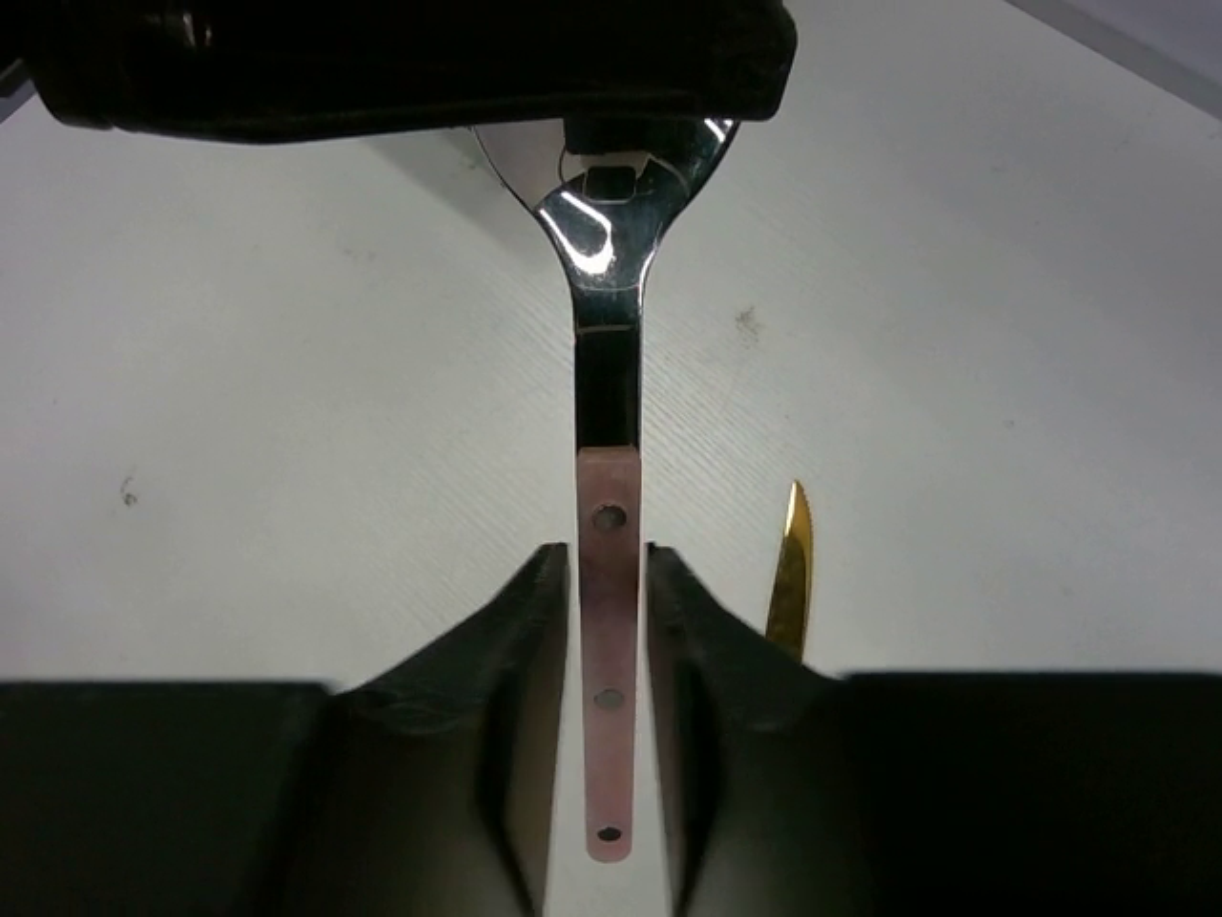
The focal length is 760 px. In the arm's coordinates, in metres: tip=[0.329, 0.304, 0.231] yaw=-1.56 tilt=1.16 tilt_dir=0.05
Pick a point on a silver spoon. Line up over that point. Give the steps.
Silver spoon: at (604, 182)
Spot straight below the gripper: (604, 560)
Offset right in the image ~ 0.006 m
Offset up in the image ~ 0.049 m
Image right, in the arm's axes = (cos(yaw), sin(yaw)) = (cos(-1.56), sin(-1.56)) = (0.011, -1.000)
Image up, in the arm's axes = (-sin(yaw), cos(yaw)) = (1.000, 0.011)
Move = offset right * image right + offset up * image up = 0.006 * (0.011, -1.000) + 0.049 * (1.000, 0.011) = (0.049, -0.005) m
Target = tip + move = (0.329, 0.304) + (0.049, -0.005) = (0.378, 0.299) m
Length of the move = sqrt(0.049**2 + (-0.005)**2) = 0.049 m
Lined up to begin with (within 0.02 m)? 0.049 >= 0.02, so no
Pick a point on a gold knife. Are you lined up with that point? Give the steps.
Gold knife: at (795, 564)
Spot straight below the gripper: (604, 560)
Offset right in the image ~ 0.068 m
Offset up in the image ~ 0.034 m
Image right, in the arm's axes = (cos(yaw), sin(yaw)) = (cos(-1.56), sin(-1.56)) = (0.011, -1.000)
Image up, in the arm's axes = (-sin(yaw), cos(yaw)) = (1.000, 0.011)
Move = offset right * image right + offset up * image up = 0.068 * (0.011, -1.000) + 0.034 * (1.000, 0.011) = (0.035, -0.068) m
Target = tip + move = (0.329, 0.304) + (0.035, -0.068) = (0.364, 0.236) m
Length of the move = sqrt(0.035**2 + (-0.068)**2) = 0.076 m
Lined up (within 0.02 m)? 0.076 >= 0.02, so no
